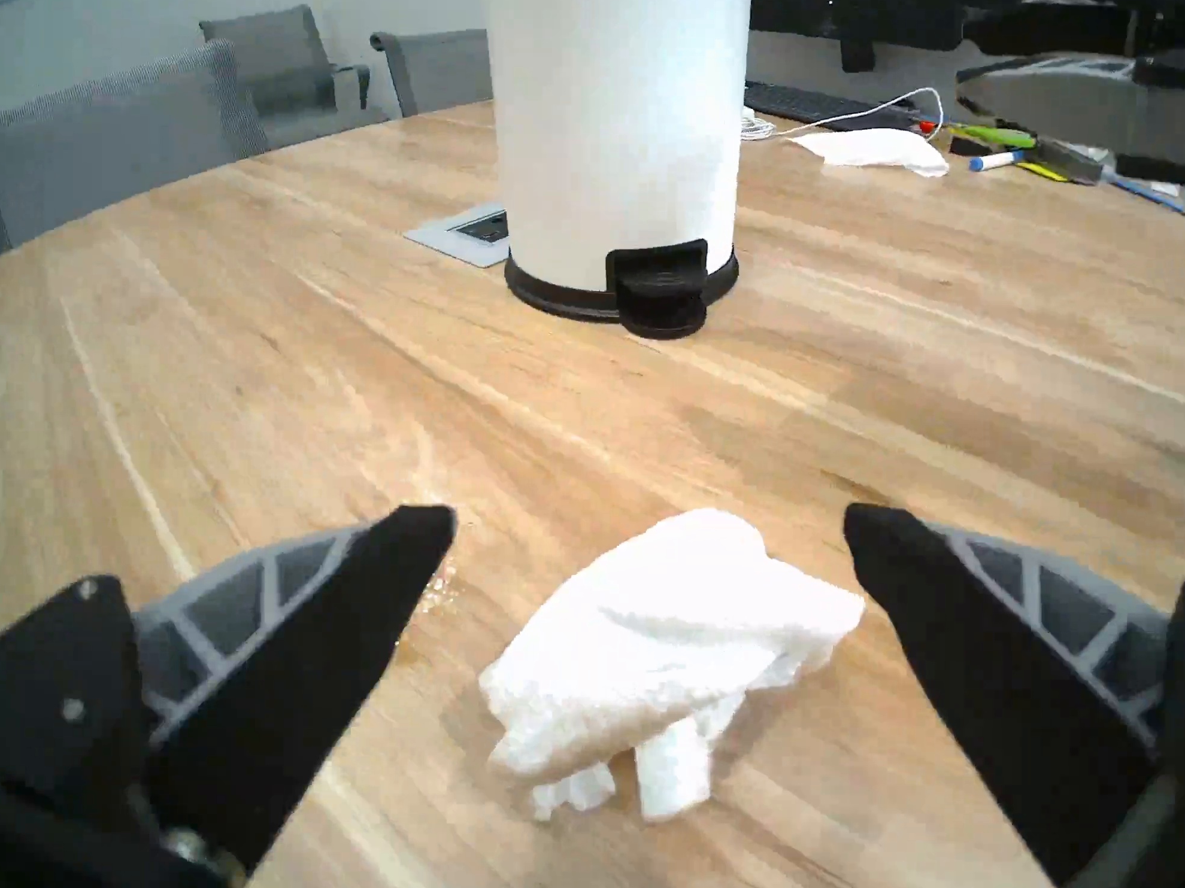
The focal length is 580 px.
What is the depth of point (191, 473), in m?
0.265
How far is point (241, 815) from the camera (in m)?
0.052
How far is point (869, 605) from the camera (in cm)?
21.7
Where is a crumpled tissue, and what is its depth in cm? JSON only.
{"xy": [664, 657], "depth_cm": 15.4}
